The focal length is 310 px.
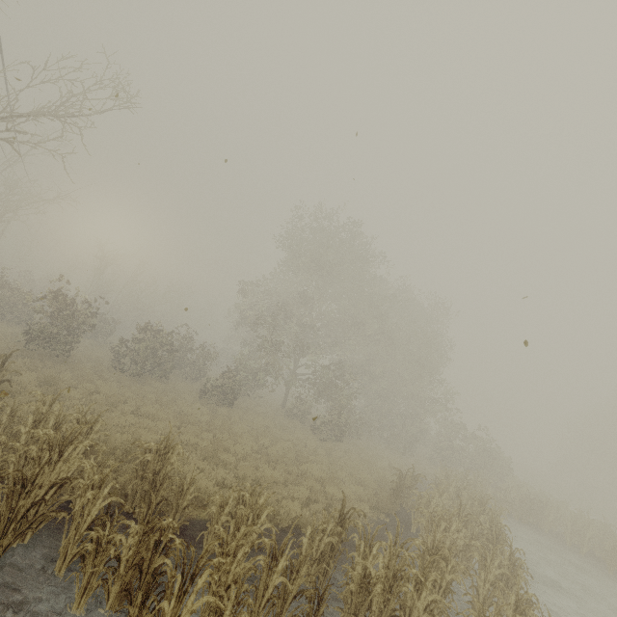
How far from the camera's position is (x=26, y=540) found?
521cm

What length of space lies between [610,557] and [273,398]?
2387 cm

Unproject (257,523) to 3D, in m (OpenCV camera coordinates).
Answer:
(-0.98, 4.18, 5.99)

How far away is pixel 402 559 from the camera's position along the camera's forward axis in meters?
6.58

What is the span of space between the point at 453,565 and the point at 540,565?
10.3m

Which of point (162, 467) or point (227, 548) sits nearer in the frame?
point (227, 548)

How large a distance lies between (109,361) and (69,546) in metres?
19.1

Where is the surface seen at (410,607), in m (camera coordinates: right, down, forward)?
(1.78, 5.25, 5.41)

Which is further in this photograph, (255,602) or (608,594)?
(608,594)

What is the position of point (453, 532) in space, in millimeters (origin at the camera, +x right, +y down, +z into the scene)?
(4406, 6806, 9367)

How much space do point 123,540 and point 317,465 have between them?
9642 millimetres

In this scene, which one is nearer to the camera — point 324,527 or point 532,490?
point 324,527

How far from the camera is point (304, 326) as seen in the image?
24.2 meters

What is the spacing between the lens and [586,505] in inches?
1336

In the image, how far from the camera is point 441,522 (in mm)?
8891

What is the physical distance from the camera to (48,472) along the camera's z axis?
4.97 meters

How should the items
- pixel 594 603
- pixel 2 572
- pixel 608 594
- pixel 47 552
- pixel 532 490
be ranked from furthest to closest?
pixel 532 490, pixel 608 594, pixel 594 603, pixel 47 552, pixel 2 572

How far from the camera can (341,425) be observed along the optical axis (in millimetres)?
20391

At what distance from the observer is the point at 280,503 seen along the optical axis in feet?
31.6

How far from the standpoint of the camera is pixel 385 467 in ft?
61.3

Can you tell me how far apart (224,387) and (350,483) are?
9865 mm

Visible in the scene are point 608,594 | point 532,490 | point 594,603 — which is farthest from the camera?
point 532,490

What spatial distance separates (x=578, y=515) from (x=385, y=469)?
12555mm
